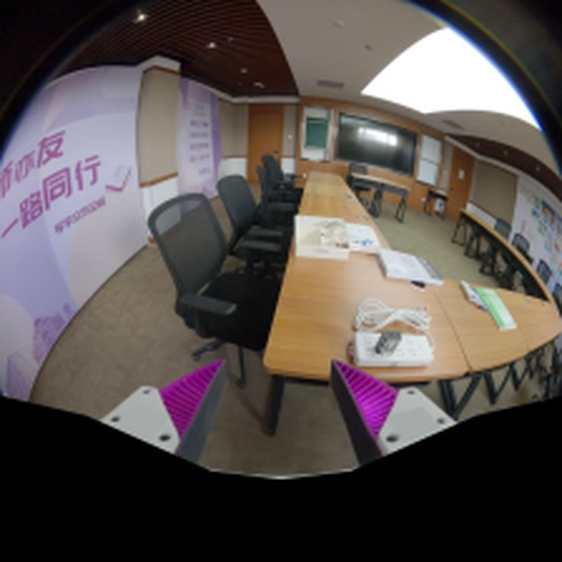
Q: depth from camera for the spot at pixel <159, 169>
In m, please. Number only.
A: 2.04
Q: What is the distance between the spot at pixel <159, 169> and the spot at pixel <425, 154>, measured point to point (m)? Number only.
A: 6.11
Q: Tell me the distance from the viewpoint to the spot at pixel <161, 425>. In m, please. Number only.
A: 0.07
Q: Given the spot at pixel <209, 144> and the spot at pixel <217, 171>, return the one closer to the camera.
A: spot at pixel <209, 144>
Q: The spot at pixel <425, 154> — depth (m)? Number only.
A: 4.18
Q: What depth would a depth sensor at the camera report for the spot at pixel <262, 392> (m)? Number only.
A: 1.09
Q: how far away is the spot at pixel <262, 392> from the spot at pixel <217, 171>
In m, please. Number only.
A: 4.40
Q: How far apart are the spot at pixel <422, 199> and the spot at pixel <209, 144> in real space, point to point (m)? Number only.
A: 5.56
